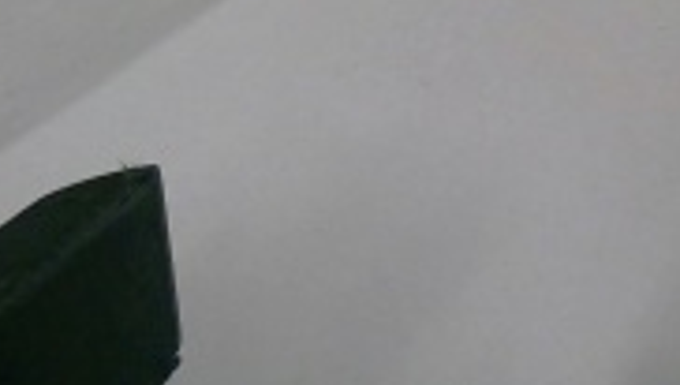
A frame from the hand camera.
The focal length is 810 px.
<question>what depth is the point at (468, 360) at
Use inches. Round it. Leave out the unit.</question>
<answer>6</answer>
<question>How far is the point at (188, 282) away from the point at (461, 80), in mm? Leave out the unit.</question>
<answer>83</answer>
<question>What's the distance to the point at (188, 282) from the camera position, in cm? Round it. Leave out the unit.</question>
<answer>17</answer>
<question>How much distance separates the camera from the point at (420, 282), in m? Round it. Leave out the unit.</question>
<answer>0.17</answer>
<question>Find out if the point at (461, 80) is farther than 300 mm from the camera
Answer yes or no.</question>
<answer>no</answer>
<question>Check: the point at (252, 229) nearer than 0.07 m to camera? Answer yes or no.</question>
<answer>no</answer>
